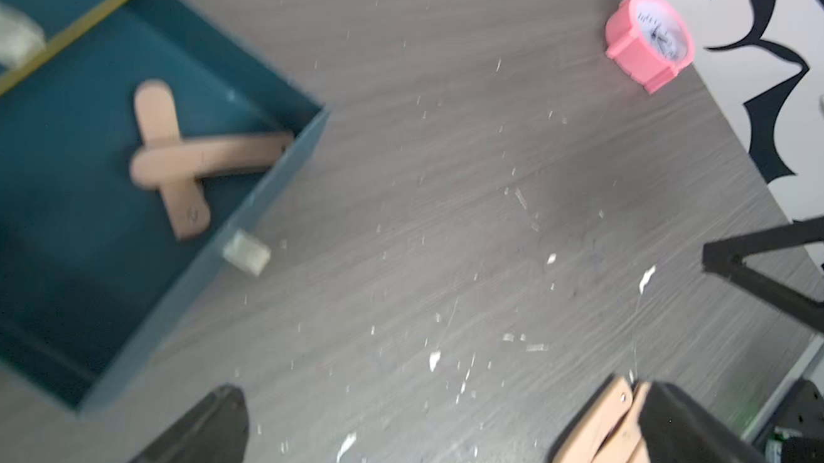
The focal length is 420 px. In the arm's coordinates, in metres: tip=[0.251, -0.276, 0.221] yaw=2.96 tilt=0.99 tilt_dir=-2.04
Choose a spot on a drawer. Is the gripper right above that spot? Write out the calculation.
Drawer: pixel (14, 231)
Where the gripper would land: (306, 403)
Gap right in the image ≈ -0.169 m
Gap up in the image ≈ 0.081 m
Image right, in the arm's axes = (cos(yaw), sin(yaw)) = (cos(2.96), sin(2.96)) = (-0.984, 0.181)
Image up, in the arm's axes = (-sin(yaw), cos(yaw)) = (-0.181, -0.984)
Move = gap right × image right + gap up × image up = -0.169 × (-0.984, 0.181) + 0.081 × (-0.181, -0.984) = (0.152, -0.110) m
New position = tip + move = (0.251, -0.276) + (0.152, -0.110) = (0.403, -0.386) m
Distance to move = √(0.152² + (-0.110)²) = 0.188 m
Lined up (within 0.02 m)? 0.188 ≥ 0.02, so no
